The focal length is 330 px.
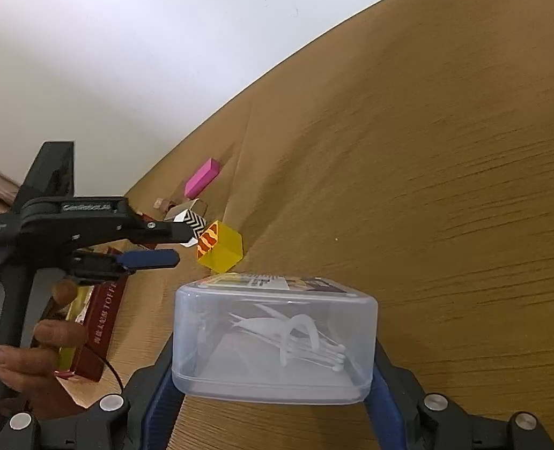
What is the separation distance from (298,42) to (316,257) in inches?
16.01

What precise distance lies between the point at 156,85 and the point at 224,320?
62.6cm

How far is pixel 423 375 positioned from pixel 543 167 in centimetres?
12.0

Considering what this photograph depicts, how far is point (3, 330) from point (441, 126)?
12.55 inches

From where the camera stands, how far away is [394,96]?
0.24m

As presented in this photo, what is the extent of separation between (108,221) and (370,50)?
0.29m

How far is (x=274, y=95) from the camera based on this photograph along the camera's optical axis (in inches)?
15.95

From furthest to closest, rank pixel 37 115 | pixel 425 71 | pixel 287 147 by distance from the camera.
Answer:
pixel 37 115
pixel 287 147
pixel 425 71

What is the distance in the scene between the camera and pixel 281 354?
8.3 cm

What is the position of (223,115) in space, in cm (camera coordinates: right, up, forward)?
(-8.7, 18.2, 52.2)

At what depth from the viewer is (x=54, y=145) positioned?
0.832 feet

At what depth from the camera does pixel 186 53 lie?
51.7cm

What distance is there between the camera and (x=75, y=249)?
0.20 m

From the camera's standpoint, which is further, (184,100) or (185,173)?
(184,100)

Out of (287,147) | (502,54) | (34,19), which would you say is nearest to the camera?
(502,54)

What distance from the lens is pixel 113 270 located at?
239mm

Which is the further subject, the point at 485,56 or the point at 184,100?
the point at 184,100

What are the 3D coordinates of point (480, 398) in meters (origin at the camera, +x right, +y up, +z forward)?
(0.086, -0.070, 0.105)

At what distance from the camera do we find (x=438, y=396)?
0.07 m

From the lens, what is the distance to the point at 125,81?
57.8cm

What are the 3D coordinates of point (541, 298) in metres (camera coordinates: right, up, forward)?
(0.113, -0.028, 0.105)

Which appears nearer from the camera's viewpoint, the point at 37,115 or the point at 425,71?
the point at 425,71

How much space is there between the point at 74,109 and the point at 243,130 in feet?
1.70
